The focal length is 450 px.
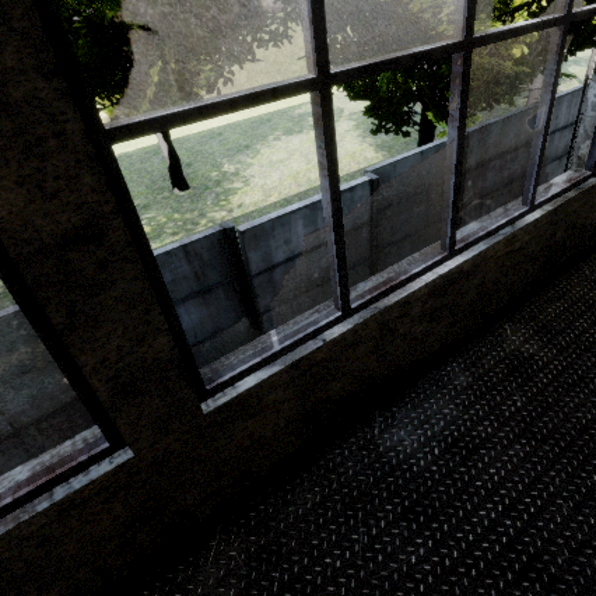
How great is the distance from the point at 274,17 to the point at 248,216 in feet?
21.1

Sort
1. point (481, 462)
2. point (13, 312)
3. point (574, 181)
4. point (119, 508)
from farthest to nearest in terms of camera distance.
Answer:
point (13, 312), point (574, 181), point (481, 462), point (119, 508)

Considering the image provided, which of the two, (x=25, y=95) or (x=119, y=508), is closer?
(x=25, y=95)

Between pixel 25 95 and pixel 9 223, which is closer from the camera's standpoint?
pixel 25 95

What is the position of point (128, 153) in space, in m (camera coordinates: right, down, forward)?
(-8.35, -7.26, 23.26)

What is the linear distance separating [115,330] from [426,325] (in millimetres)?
2034

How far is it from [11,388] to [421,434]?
19.9 ft

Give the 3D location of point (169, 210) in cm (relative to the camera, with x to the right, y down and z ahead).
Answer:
(-466, -328, 1719)

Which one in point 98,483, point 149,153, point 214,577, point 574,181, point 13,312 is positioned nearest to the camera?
point 98,483

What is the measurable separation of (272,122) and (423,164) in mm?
17501

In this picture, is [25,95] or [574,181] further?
[574,181]

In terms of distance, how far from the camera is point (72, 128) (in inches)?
55.6

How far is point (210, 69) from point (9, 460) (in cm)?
1324

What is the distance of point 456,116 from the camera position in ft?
7.93

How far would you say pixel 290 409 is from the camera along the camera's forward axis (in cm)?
263

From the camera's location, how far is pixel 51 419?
7.24 meters

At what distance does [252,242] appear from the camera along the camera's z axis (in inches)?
295

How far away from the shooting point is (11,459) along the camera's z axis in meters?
7.20

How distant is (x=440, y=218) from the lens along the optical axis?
1038cm

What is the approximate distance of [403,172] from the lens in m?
9.01

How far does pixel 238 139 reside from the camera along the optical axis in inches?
909

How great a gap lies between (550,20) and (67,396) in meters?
7.53

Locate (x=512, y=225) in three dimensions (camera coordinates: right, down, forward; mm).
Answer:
(1633, -549, 3231)
